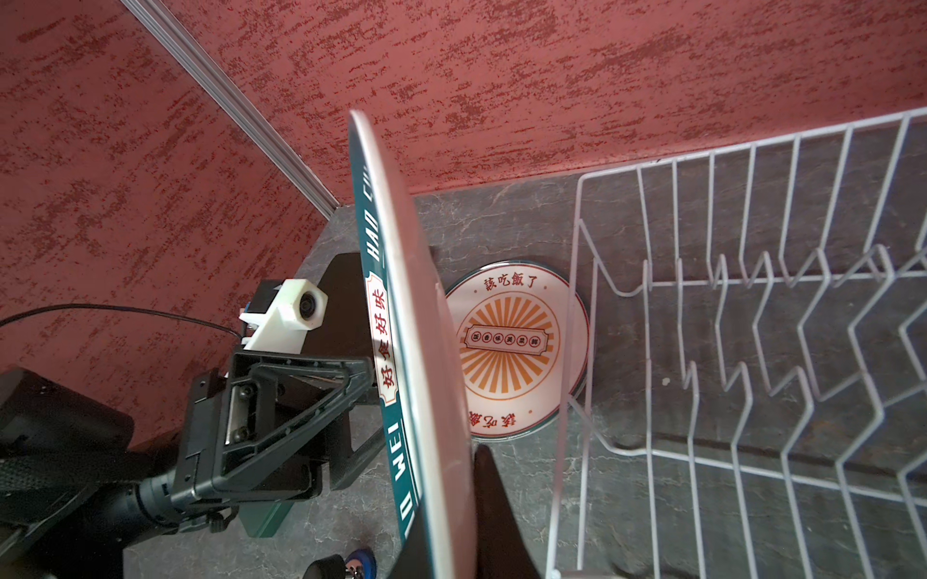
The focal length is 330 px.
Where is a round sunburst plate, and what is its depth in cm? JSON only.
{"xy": [510, 300], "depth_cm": 39.8}
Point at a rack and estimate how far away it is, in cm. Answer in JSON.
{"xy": [816, 377], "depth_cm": 24.6}
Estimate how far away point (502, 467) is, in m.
0.310
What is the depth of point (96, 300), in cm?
47.7
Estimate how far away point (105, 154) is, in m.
0.483
